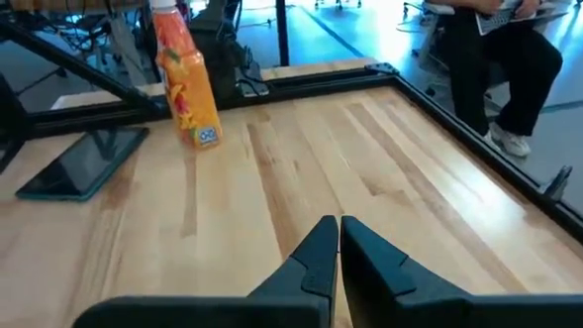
left/right distance from the fingertips to the orange bottle
Tell me briefly. -> Around 20.4 cm left.
In the direction the gripper is pointing, how far off is the orange bottle? Tell me briefly. -> Approx. 39.9 cm.
